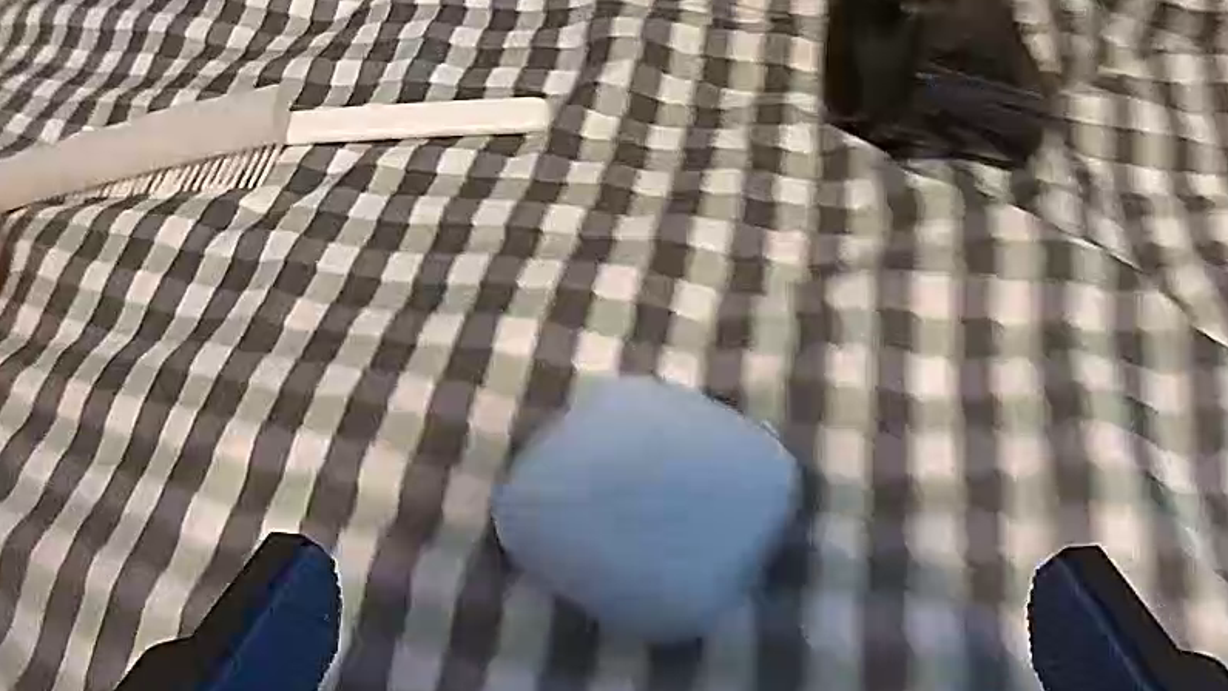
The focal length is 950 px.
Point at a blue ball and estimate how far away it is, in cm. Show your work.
Pixel: (645, 505)
Opposite edges: (536, 432), (761, 575)
Span in the image = sqrt((761 - 536)^2 + (575 - 432)^2) = 267 px
True span ≈ 4.9 cm
Distance from the camera = focal length * true span / span in the image = 950 * 4.9 / 267 = 17.4 cm
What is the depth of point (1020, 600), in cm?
15.8
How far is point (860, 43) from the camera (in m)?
0.25
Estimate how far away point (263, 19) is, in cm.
31.2
